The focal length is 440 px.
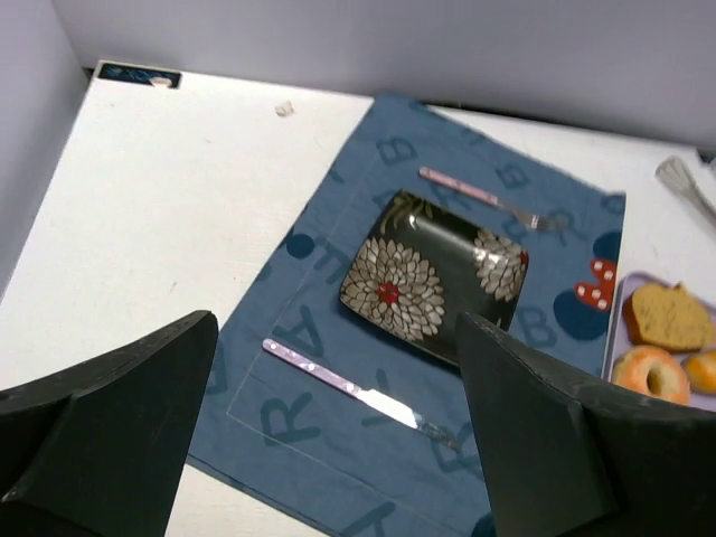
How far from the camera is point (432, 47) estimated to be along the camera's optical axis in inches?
24.51

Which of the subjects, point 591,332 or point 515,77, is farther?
point 515,77

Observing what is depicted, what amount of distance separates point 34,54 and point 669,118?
3.056 ft

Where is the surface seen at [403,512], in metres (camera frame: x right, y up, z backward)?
(0.052, -0.230, -0.417)

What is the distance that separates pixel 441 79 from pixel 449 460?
53.8cm

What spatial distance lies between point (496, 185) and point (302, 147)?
11.10 inches

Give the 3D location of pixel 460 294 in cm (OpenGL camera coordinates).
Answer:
(13.4, -2.7, -53.2)

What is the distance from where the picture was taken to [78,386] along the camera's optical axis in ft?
0.275

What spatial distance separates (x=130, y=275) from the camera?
0.483 metres

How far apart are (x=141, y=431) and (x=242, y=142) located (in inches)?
21.56

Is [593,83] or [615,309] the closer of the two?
[615,309]

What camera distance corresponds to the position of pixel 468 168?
63.8cm

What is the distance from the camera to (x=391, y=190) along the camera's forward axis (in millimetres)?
594

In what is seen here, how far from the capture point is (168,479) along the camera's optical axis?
114 mm

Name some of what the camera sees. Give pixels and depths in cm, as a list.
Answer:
- small scrap (285,109): 63.8 cm

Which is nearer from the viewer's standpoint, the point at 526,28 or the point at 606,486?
the point at 606,486

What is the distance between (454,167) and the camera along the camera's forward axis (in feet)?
2.080

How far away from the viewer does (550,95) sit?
0.692 m
